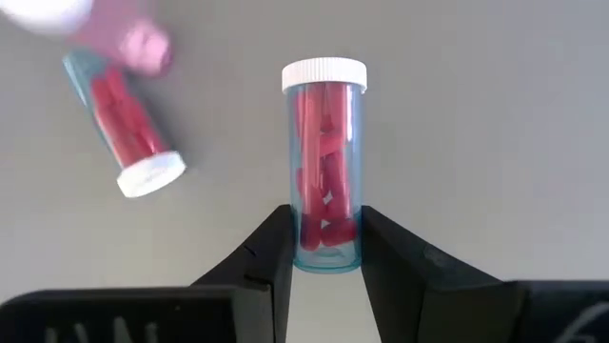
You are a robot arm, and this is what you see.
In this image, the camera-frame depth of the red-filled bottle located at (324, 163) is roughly 4 in.
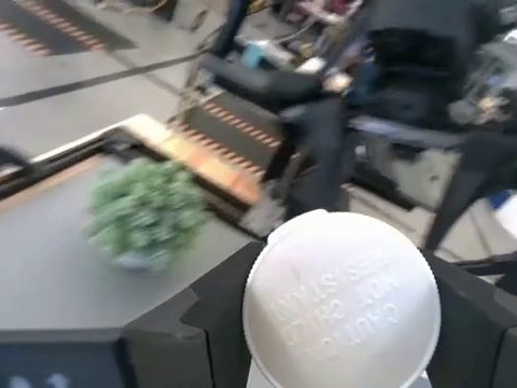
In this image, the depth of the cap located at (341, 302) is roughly 3 in.
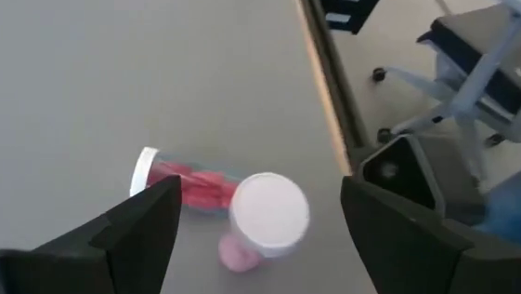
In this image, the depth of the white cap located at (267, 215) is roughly 4 in.
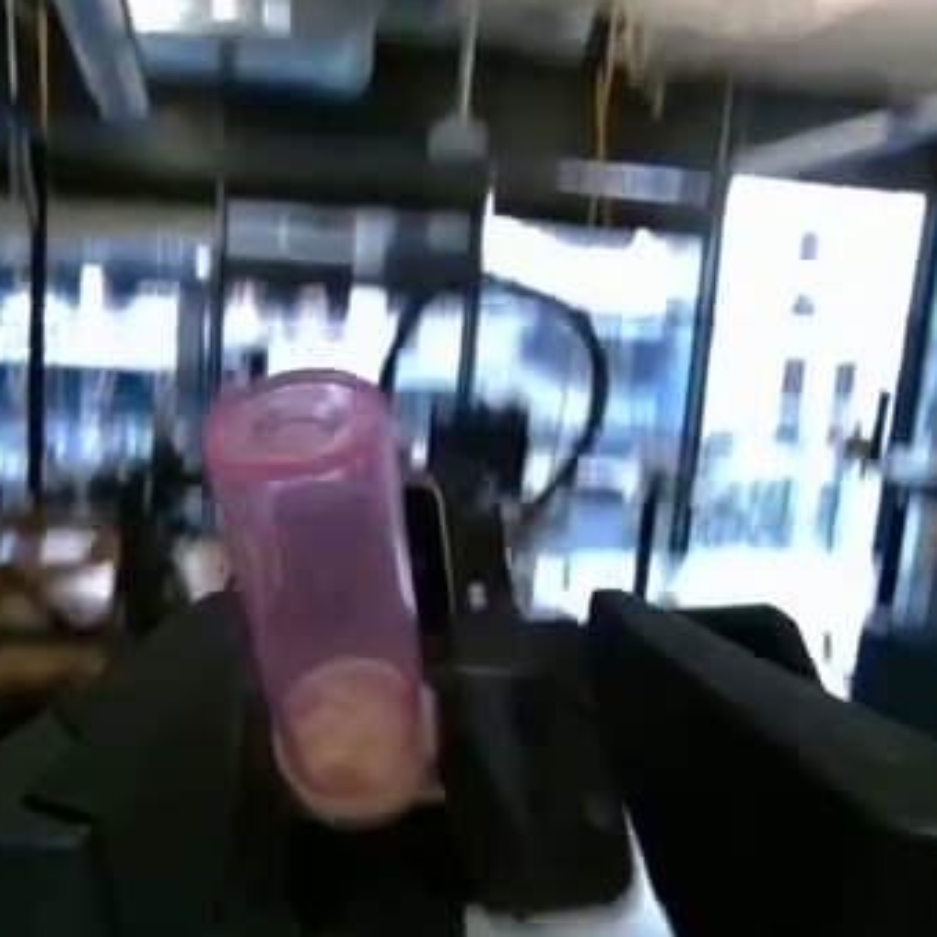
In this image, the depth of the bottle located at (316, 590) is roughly 4 in.
